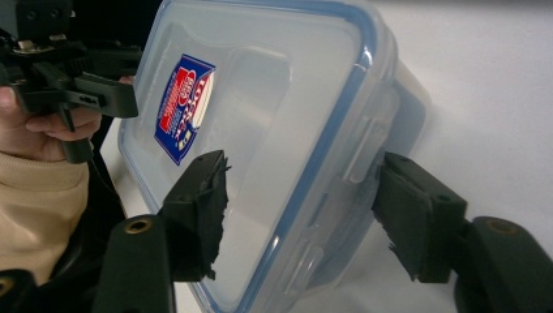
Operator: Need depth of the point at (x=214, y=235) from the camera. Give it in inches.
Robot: 3.3 in
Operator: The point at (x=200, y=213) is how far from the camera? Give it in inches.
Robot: 2.8 in
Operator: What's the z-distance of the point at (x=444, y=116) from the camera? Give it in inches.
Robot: 5.1 in
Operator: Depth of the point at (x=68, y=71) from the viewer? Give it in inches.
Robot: 9.2 in
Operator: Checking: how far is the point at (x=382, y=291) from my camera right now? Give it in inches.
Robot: 5.2 in
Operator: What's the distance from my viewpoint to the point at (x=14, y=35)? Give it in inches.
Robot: 8.5 in
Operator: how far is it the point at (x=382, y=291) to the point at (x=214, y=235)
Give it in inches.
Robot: 3.6 in
